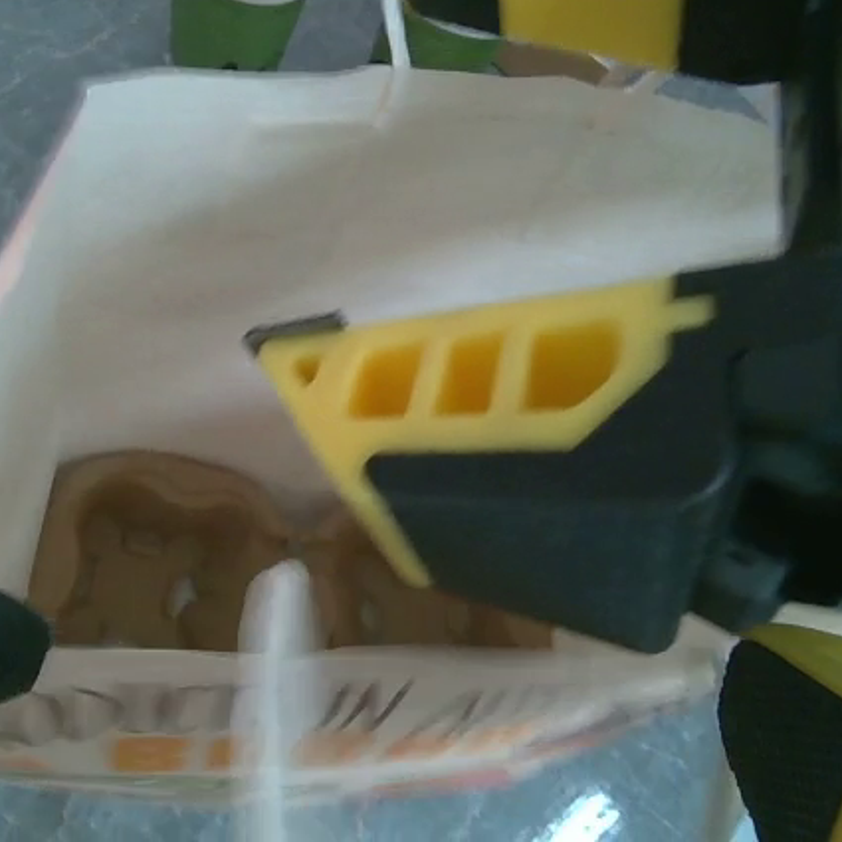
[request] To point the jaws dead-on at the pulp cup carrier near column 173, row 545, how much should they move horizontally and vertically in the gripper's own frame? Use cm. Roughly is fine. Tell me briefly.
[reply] It's 7 centimetres left and 14 centimetres down.
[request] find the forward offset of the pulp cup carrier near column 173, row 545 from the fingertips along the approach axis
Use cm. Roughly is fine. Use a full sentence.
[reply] Along where the gripper points, the separation between its tips and the pulp cup carrier near column 173, row 545 is 20 centimetres.
